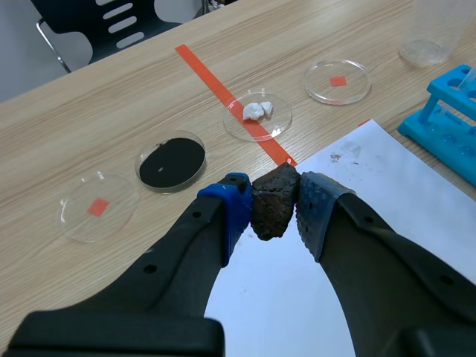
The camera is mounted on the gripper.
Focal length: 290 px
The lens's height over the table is 0.281 metres.
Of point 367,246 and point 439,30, point 367,246 is higher.
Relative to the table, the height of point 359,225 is 0.190 metres.
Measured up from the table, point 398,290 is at 0.196 metres.
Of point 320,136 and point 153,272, point 320,136 is lower.
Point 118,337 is 0.226 metres above the table.
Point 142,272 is 0.208 metres above the table.
